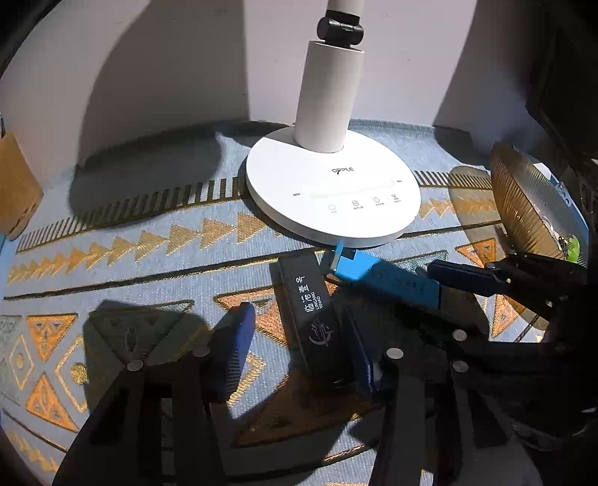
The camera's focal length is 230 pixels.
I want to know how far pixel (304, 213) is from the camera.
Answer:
About 15.2 cm
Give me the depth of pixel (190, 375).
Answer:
About 6.3 cm
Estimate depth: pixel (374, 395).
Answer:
About 6.4 cm
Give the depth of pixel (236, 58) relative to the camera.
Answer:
About 16.3 cm
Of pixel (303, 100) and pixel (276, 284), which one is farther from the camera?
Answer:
Pixel (303, 100)
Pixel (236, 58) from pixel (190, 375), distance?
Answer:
About 25.3 cm
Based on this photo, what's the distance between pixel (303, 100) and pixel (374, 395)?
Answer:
About 20.3 cm
